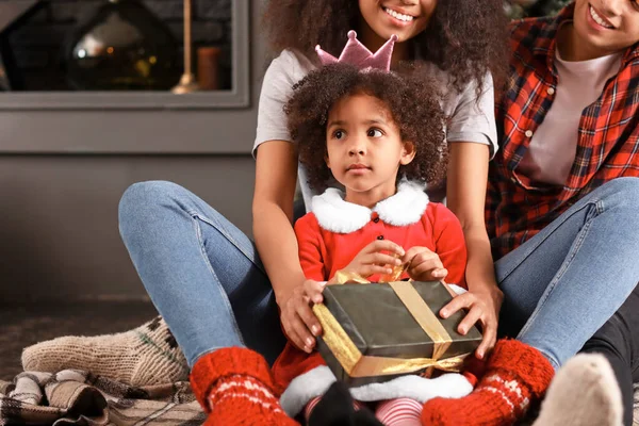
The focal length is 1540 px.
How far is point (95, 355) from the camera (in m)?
2.581
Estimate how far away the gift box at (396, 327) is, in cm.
208.1
